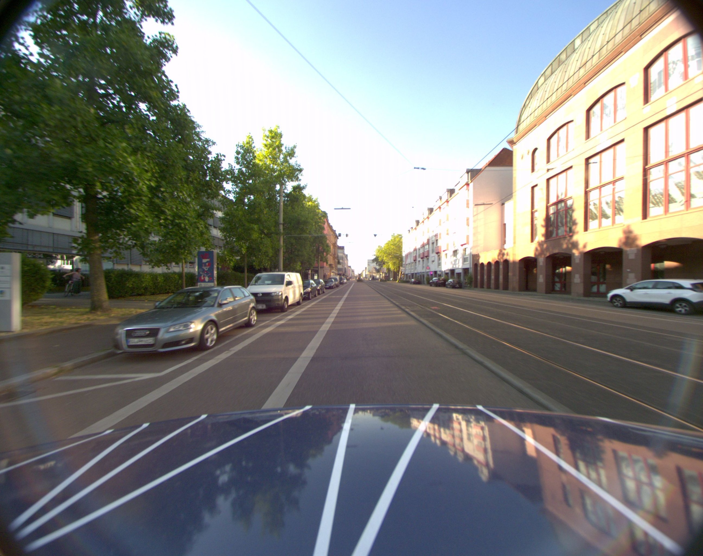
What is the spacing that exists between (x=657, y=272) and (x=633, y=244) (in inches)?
165

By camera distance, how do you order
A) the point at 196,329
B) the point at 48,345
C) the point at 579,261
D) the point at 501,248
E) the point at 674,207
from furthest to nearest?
the point at 501,248 → the point at 579,261 → the point at 674,207 → the point at 48,345 → the point at 196,329

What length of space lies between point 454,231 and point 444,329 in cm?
3895

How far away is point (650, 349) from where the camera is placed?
21.6 ft

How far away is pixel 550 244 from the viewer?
21.8 metres

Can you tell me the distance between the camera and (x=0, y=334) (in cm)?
629

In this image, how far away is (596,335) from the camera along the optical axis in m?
8.25

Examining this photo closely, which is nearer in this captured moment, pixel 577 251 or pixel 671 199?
pixel 671 199

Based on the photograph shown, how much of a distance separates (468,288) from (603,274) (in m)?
24.3

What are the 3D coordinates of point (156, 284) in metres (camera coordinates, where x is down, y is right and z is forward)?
(0.24, -13.16, 16.56)

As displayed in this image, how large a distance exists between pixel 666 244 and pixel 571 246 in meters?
6.07

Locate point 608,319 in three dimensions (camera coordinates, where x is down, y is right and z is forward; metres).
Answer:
(2.03, 13.32, 12.86)

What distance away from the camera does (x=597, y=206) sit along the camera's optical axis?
1772 centimetres

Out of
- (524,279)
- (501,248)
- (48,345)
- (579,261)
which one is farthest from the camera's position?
(501,248)

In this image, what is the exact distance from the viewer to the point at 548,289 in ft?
72.7

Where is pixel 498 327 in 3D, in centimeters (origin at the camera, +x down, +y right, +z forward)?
(177, 547, 926)

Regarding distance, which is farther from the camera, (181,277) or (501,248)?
(501,248)

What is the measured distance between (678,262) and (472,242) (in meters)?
21.9

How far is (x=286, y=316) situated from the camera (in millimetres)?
11136

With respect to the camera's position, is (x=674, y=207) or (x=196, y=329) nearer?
(x=196, y=329)

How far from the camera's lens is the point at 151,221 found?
8903 millimetres

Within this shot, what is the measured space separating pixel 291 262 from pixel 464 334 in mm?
28416

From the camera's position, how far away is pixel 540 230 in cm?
2274
